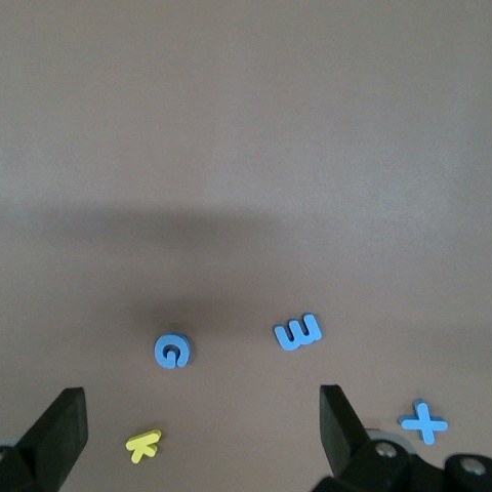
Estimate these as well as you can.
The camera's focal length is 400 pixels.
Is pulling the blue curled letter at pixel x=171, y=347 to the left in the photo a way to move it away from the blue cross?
yes
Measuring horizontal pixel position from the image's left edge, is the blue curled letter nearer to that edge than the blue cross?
yes
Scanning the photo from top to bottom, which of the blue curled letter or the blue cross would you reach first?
the blue curled letter
